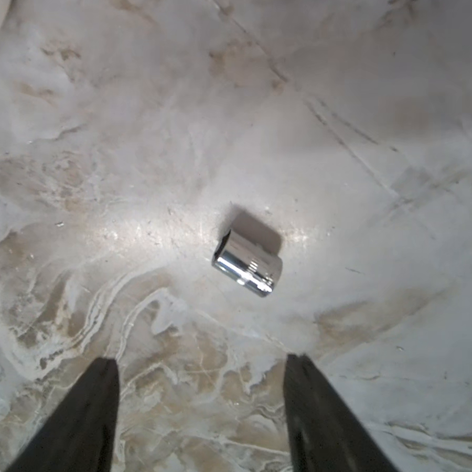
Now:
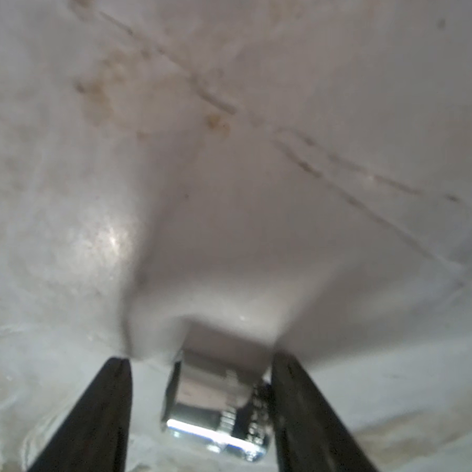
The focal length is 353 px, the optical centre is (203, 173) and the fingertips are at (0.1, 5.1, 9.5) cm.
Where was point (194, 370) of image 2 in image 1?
[238, 236]
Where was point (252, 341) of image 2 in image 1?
[271, 229]
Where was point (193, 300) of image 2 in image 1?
[241, 193]
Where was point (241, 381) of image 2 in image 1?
[264, 250]
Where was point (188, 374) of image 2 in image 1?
[234, 238]
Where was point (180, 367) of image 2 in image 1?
[226, 233]
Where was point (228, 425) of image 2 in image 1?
[252, 271]
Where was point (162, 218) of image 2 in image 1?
[234, 136]
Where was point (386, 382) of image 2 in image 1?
[347, 274]
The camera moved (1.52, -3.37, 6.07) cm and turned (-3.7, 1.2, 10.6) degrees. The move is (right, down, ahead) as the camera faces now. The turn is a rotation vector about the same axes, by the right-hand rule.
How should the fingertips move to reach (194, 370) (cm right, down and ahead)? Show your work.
Same point in image 1: (238, 236)
Lens distortion: small
Corrected for the turn = (238, 236) rotated by (3.7, -1.2, -10.6) degrees = (239, 206)
Disparity in y = 206 - 370 = -164 px
Pixels from centre = 206 - 173 = 33 px
Depth = (focal length * move down - pixels from centre * move ahead) / disparity = (353 * (-3.37) - 33 * 6.07) / (-164) = (-1189.61 - 200.31) / (-164) = -1389.92 / (-164) = 8.5 cm
Right of the camera ~ -0.2 cm
Down from the camera ~ 4.4 cm
From the fingertips = (right, down, depth) - fingertips = (-0.2, 4.4, 8.5) - (0.1, 5.1, 9.5) = (-0.3, -0.7, -1.0) cm
Would the fingertips close on that exact spot? maybe
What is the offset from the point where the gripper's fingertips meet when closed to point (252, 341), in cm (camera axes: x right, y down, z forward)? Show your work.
Same point in image 1: (271, 229)
Lens distortion: small
Corrected for the turn = (271, 229) rotated by (3.7, -1.2, -10.6) degrees = (270, 193)
Disparity in y = 193 - 341 = -148 px
Pixels from centre = 193 - 173 = 20 px
Depth = (focal length * move down - pixels from centre * move ahead) / disparity = (353 * (-3.37) - 20 * 6.07) / (-148) = (-1189.61 - 121.4) / (-148) = -1311.01 / (-148) = 8.9 cm
Right of the camera ~ 1.2 cm
Down from the camera ~ 3.9 cm
From the fingertips = (right, down, depth) - fingertips = (1.2, 3.9, 8.9) - (0.1, 5.1, 9.5) = (1.1, -1.2, -0.6) cm
Would the fingertips close on that exact spot? maybe
